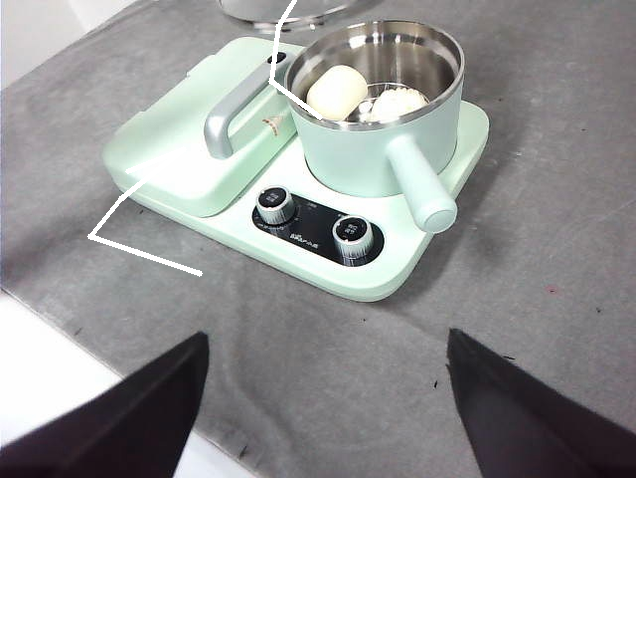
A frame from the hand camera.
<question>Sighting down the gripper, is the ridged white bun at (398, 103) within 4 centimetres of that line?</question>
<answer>Nope.</answer>
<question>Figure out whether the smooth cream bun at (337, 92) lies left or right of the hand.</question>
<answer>Right.</answer>
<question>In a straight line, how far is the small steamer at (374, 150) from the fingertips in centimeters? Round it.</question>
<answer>About 27 centimetres.</answer>
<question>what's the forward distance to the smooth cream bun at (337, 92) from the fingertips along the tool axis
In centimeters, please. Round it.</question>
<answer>About 33 centimetres.</answer>
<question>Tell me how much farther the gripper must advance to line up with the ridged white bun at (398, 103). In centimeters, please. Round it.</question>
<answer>About 31 centimetres.</answer>
